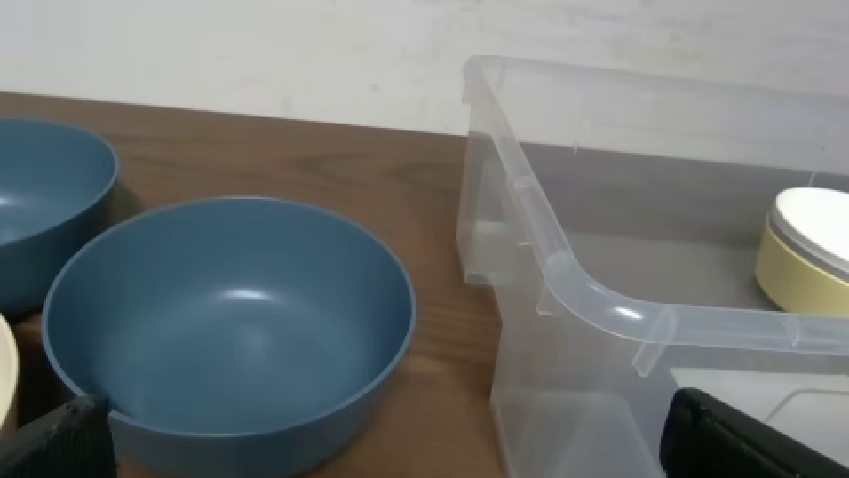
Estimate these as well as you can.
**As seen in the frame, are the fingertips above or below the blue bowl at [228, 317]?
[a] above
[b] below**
[b]

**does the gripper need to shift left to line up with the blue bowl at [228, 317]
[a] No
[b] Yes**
[b]

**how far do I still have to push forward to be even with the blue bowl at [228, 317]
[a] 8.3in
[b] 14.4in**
[a]

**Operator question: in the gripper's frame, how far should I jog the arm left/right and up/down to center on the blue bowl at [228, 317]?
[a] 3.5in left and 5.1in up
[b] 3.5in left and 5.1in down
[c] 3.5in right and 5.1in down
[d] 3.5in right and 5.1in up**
[b]

